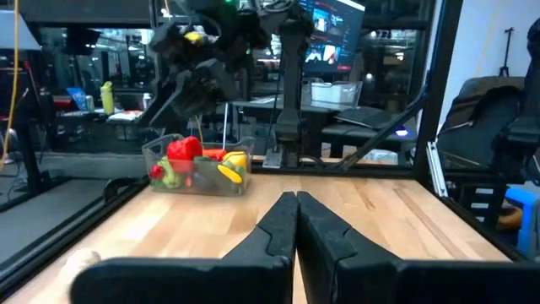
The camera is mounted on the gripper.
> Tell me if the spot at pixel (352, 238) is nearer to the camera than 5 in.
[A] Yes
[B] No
A
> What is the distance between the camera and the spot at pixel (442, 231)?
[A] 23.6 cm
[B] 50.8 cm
B
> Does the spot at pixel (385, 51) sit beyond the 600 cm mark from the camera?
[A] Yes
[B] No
B
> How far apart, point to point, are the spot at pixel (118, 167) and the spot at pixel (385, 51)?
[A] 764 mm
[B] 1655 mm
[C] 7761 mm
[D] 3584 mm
D
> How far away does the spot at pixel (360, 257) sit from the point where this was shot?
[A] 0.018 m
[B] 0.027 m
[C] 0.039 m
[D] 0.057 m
D
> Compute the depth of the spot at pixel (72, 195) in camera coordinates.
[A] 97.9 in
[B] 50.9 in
A
